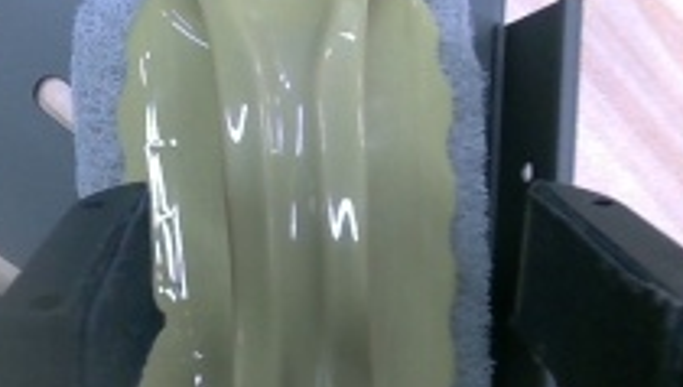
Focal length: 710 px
Which one is more in the foreground, point (349,323) or point (11,190)?
Point (349,323).
What's the camera's distance to point (307,131)? A rough figure will do.
94 mm.
In this photo, does point (502,50) lie less than 200 mm from the point the shot was taken from? (yes/no)
Yes.
Is point (63,17) further away from the camera than point (297,333)? (yes/no)
Yes.
